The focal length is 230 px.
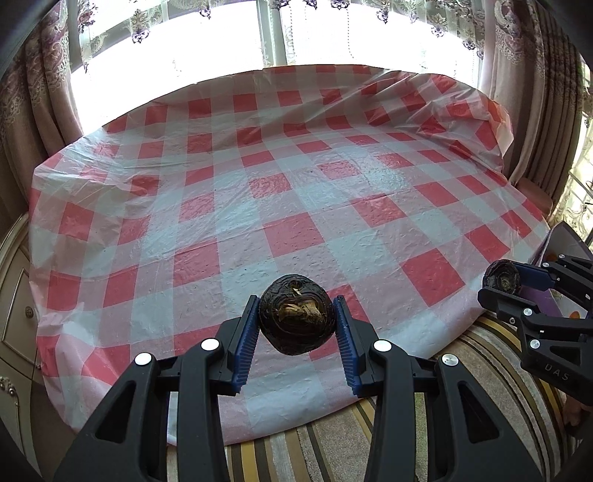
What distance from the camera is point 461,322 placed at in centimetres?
15.7

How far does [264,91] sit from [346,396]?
615mm

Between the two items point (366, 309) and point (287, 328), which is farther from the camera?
point (366, 309)

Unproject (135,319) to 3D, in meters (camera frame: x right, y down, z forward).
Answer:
(-0.171, 0.077, 0.188)

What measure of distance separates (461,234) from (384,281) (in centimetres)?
13.5

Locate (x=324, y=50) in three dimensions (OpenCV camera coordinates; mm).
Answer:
(81, -594, 500)

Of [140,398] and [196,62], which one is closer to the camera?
[140,398]

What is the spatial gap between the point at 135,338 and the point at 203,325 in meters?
0.081

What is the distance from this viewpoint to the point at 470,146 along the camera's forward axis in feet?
1.165

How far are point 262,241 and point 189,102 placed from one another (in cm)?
44.5

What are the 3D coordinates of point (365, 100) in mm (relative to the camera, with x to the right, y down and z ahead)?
(180, -387, 500)

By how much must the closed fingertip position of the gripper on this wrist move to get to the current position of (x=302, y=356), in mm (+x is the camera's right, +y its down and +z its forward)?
(4, 50, 31)

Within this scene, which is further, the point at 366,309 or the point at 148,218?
the point at 148,218

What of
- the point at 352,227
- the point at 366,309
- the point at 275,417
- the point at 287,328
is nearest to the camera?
the point at 287,328

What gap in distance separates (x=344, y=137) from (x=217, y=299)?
421mm

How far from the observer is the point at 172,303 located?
0.201 metres

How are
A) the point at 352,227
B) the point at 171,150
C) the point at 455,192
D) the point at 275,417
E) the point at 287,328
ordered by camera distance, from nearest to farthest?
the point at 287,328 < the point at 275,417 < the point at 352,227 < the point at 455,192 < the point at 171,150

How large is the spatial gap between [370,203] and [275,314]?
22.2 centimetres

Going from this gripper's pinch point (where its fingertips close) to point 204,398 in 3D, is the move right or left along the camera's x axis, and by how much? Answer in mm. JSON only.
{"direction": "left", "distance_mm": 26}

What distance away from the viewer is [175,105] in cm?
41.8

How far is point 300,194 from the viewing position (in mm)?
304

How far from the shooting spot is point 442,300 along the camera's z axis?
7.02 inches

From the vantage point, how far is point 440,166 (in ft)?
1.154

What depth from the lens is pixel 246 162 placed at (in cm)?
39.7

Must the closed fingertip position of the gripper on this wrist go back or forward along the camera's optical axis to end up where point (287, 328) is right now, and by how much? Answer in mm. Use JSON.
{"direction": "back", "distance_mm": 28}

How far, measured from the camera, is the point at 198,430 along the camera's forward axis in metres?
0.039

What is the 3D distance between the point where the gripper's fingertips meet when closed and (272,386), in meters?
0.073
